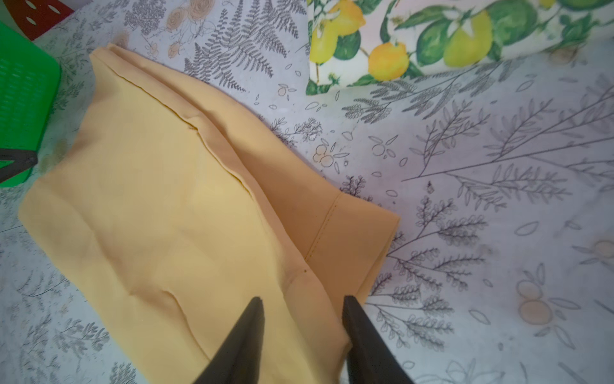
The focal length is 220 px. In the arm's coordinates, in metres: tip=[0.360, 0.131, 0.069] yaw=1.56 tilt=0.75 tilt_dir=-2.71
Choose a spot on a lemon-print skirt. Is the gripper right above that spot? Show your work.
Lemon-print skirt: at (374, 40)
Spot straight below the gripper: (334, 285)
Offset right in the picture ≈ 0.035 m
Offset up in the picture ≈ 0.141 m
Picture right, in the arm's axes = (cos(yaw), sin(yaw)) = (cos(1.56), sin(1.56)) = (0.011, 1.000)
Picture up, in the arm's axes = (-sin(yaw), cos(yaw)) = (-1.000, 0.011)
Move = offset right × picture right + offset up × picture up = 0.035 × (0.011, 1.000) + 0.141 × (-1.000, 0.011) = (-0.141, 0.037) m
Target = tip + move = (0.360, 0.131) + (-0.141, 0.037) = (0.219, 0.168) m
Length of the move = √((-0.141)² + 0.037²) = 0.146 m
Lined up (within 0.02 m)? 0.146 ≥ 0.02, so no
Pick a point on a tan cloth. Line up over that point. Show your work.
Tan cloth: at (180, 215)
Spot straight below the gripper: (334, 285)
Offset right in the picture ≈ -0.148 m
Offset up in the picture ≈ 0.046 m
Picture right, in the arm's axes = (cos(yaw), sin(yaw)) = (cos(1.56), sin(1.56)) = (0.011, 1.000)
Picture up, in the arm's axes = (-sin(yaw), cos(yaw)) = (-1.000, 0.011)
Move = offset right × picture right + offset up × picture up = -0.148 × (0.011, 1.000) + 0.046 × (-1.000, 0.011) = (-0.048, -0.147) m
Target = tip + move = (0.360, 0.131) + (-0.048, -0.147) = (0.312, -0.016) m
Length of the move = √((-0.048)² + (-0.147)²) = 0.155 m
Already lined up (within 0.02 m)? 0.155 ≥ 0.02, so no
